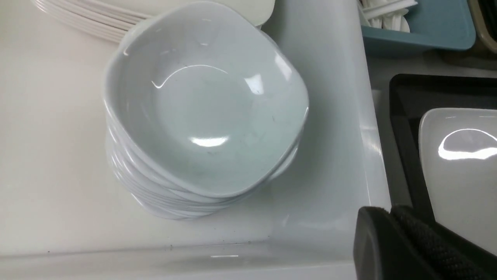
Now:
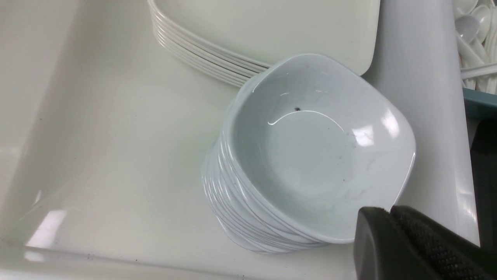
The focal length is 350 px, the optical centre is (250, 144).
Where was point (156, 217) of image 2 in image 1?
[65, 203]
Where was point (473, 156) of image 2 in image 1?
[385, 93]
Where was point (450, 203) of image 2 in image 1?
[355, 140]
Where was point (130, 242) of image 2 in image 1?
[39, 233]
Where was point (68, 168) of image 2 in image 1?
out of view
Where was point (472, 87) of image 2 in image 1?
[378, 26]
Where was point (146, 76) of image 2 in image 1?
[28, 48]
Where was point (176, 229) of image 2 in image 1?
[90, 211]
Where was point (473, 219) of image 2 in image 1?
[379, 153]
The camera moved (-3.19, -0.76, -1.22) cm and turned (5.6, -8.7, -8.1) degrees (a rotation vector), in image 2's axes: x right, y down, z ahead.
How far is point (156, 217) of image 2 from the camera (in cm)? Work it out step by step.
Same point in image 1: (65, 203)
Lens distortion: small
Corrected for the turn = (65, 203) rotated by (-5.6, 8.7, 8.1) degrees = (117, 212)
Parallax in x = 117 - 156 = -39 px
Pixels from centre = 117 - 250 = -133 px
Depth = (focal length * move right - pixels from centre * move ahead) / parallax = (350 * (-3.19) - (-133) * (-1.22)) / (-39) = (-1116.5 - 162.26) / (-39) = -1278.76 / (-39) = 32.8 cm
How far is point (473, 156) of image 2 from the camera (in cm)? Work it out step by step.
Same point in image 1: (385, 93)
Lens distortion: small
Corrected for the turn = (385, 93) rotated by (-5.6, 8.7, 8.1) degrees = (453, 150)
Parallax in x = 453 - 473 = -20 px
Pixels from centre = 453 - 250 = 203 px
Depth = (focal length * move right - pixels from centre * move ahead) / parallax = (350 * (-3.19) - 203 * (-1.22)) / (-20) = (-1116.5 - (-247.66)) / (-20) = -868.84 / (-20) = 43.4 cm
